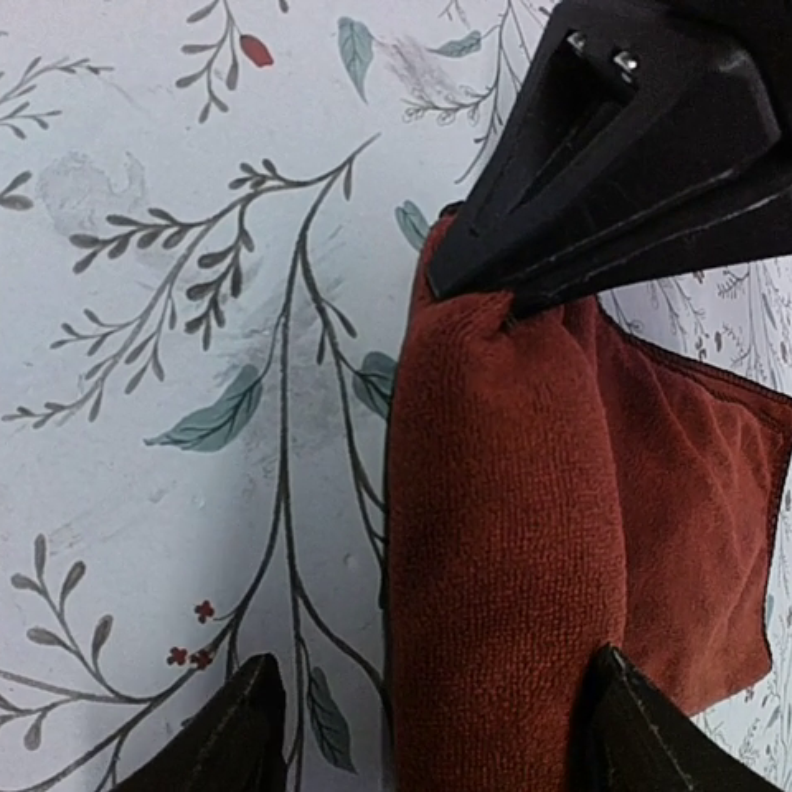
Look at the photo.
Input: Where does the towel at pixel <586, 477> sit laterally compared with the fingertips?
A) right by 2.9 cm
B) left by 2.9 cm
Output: A)
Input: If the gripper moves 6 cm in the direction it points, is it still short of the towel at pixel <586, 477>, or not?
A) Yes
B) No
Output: B)
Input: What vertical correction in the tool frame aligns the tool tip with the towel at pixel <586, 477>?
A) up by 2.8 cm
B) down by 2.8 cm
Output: A)
